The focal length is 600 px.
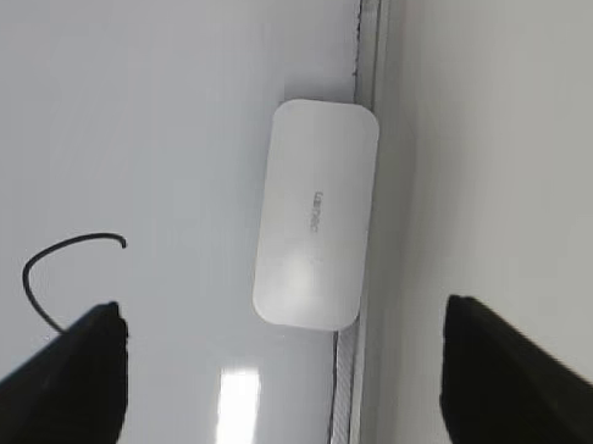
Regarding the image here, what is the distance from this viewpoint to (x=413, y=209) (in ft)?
1.239

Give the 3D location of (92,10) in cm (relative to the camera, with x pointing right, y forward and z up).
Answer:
(-13.3, 38.8, 13.8)

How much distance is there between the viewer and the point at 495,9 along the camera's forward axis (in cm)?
38.4

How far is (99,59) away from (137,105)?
4.0 cm

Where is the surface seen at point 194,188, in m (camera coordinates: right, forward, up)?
(-0.064, 0.377, 0.021)

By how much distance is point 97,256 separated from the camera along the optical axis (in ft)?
1.229

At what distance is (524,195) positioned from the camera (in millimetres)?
376

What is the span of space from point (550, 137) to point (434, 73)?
0.082 meters

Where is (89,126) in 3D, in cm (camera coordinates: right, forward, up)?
(-13.3, 38.2, 6.1)

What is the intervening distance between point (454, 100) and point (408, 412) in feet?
0.644

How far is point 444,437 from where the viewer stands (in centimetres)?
36.8

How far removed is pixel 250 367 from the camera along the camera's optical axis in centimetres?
36.2

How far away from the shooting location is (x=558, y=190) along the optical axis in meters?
0.376

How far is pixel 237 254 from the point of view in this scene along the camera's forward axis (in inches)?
14.67

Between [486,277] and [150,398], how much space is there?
219mm

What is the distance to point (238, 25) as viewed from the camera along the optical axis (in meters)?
0.385

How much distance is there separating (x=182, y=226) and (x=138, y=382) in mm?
99

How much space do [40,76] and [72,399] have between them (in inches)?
13.56
